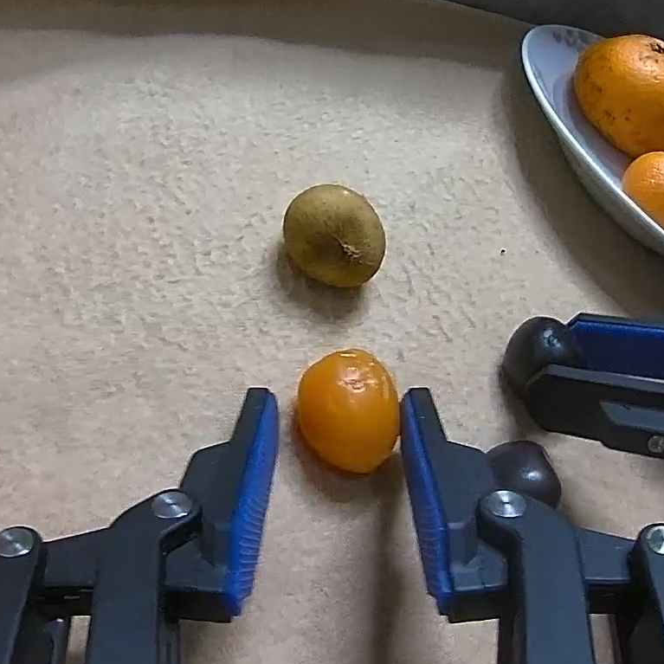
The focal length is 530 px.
If the robot picked up the large orange near [641, 92] and carried it to the small orange mandarin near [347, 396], would that object end up farther from the camera or closer to it than where it started? Answer in JSON. Answer: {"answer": "closer"}
Is the large orange near [641, 92] found to the left or right of the tan cloth near [25, 287] in this wrist-cam image? Answer in JSON. Answer: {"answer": "right"}
To end up at the tan cloth near [25, 287], does the large orange near [641, 92] have to move farther from the camera or closer to it? Answer in JSON. Answer: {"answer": "closer"}
Does the large orange near [641, 92] have to move farther from or closer to the camera to get to the kiwi-like brown fruit near [332, 233]? Answer in JSON. Answer: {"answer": "closer"}
